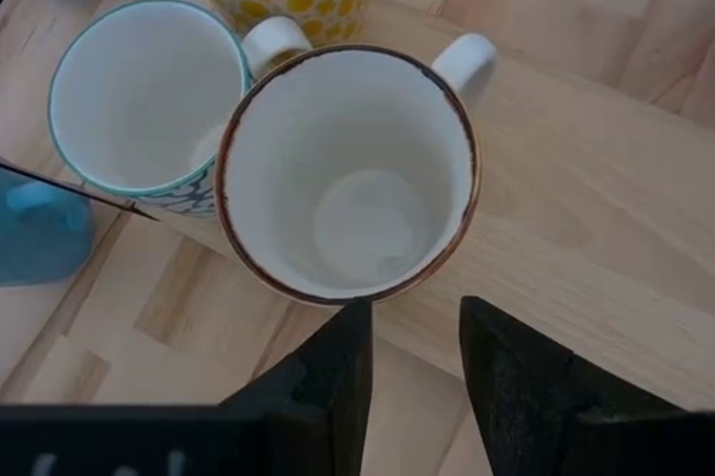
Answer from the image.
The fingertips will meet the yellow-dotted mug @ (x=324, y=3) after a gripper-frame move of 3.5 cm left, 8.5 cm up and 13.1 cm forward.
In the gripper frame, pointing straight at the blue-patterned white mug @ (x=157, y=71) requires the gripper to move up.
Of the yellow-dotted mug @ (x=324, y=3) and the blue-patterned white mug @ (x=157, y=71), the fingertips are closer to the yellow-dotted mug.
